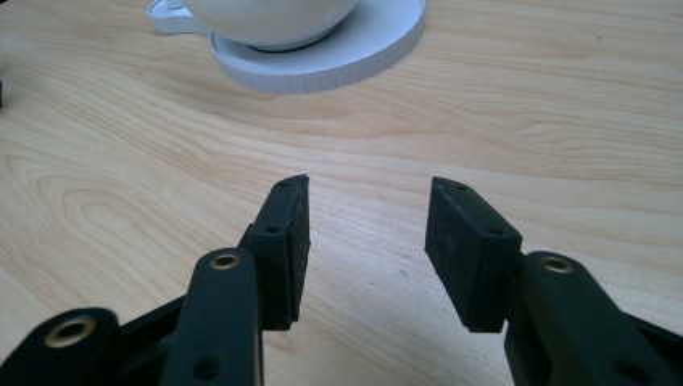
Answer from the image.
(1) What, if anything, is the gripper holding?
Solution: The gripper is not holding anything.
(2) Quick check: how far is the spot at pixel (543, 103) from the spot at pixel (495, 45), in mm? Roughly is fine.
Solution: 64 mm.
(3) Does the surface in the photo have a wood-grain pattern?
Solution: Yes, the surface has a light wood-grain pattern.
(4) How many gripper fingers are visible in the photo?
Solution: Two gripper fingers.
